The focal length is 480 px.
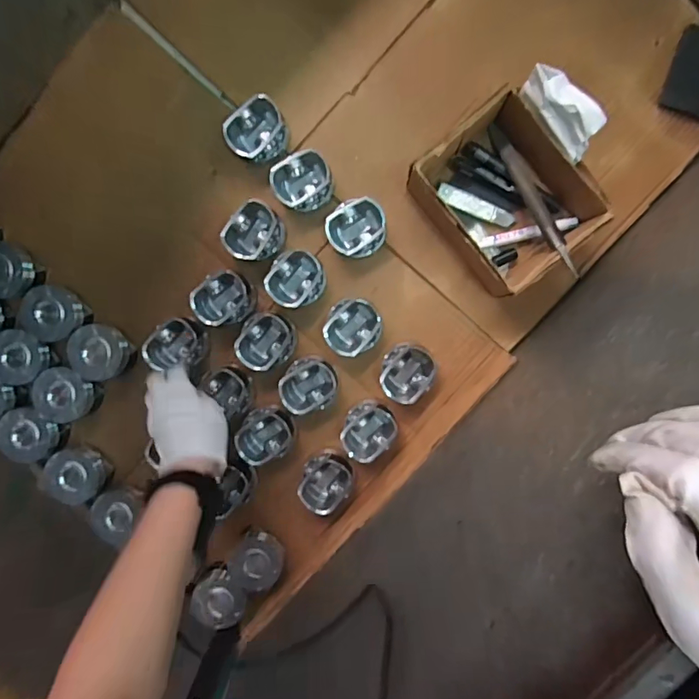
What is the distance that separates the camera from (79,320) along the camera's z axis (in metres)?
0.66

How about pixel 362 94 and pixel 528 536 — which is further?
pixel 362 94

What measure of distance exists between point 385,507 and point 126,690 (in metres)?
0.38

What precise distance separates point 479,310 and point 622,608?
0.45 meters

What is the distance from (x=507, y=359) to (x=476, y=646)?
1.291ft

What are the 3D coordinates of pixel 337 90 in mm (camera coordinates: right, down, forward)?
(-15, -347, 648)

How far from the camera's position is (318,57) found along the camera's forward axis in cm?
64.9

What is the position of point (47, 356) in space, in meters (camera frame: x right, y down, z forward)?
(-0.417, 0.010, 0.667)

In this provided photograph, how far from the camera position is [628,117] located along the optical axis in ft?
2.01

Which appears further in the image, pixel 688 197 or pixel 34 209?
pixel 34 209

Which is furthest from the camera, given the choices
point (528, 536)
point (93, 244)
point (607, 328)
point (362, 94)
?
point (93, 244)

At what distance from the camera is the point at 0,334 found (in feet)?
2.15

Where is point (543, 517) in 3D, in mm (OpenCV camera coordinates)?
(144, 125, 360)

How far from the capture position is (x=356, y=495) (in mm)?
691

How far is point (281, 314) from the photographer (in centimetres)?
67.7

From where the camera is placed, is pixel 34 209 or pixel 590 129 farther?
pixel 34 209

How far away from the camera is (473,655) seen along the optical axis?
0.31 meters

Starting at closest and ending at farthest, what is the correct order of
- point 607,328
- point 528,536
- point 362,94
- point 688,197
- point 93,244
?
point 528,536, point 607,328, point 688,197, point 362,94, point 93,244

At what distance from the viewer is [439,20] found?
61.5 centimetres

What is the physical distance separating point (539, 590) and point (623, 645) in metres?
0.07

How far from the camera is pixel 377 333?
0.65 metres

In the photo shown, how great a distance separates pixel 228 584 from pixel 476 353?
47.7 cm

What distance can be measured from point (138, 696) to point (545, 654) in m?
0.26
